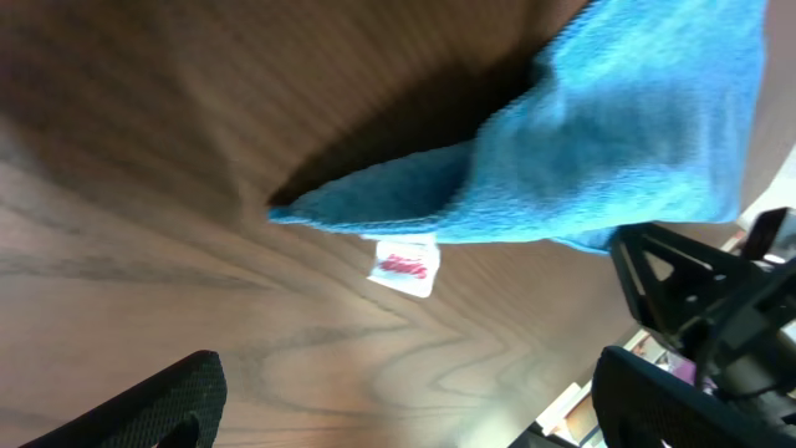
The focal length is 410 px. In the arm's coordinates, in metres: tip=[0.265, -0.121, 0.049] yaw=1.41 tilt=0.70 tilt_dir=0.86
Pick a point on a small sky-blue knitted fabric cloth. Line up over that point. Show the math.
Small sky-blue knitted fabric cloth: at (612, 149)
Going straight down, the gripper lands at: (287, 217)
Offset right in the picture ≈ 0.127 m
Offset up in the picture ≈ -0.004 m
Picture right, in the arm's axes = (cos(yaw), sin(yaw)) = (cos(1.41), sin(1.41)) = (0.160, 0.987)
Picture up, in the arm's axes = (-sin(yaw), cos(yaw)) = (-0.987, 0.160)
Move = offset right * picture right + offset up * picture up = 0.127 * (0.160, 0.987) + (-0.004) * (-0.987, 0.160) = (0.024, 0.125) m
Goal = tip + move = (0.265, -0.121) + (0.024, 0.125) = (0.289, 0.004) m
Length of the move = sqrt(0.024^2 + 0.125^2) = 0.127 m
Already lined up (within 0.02 m)? 0.127 >= 0.02, so no
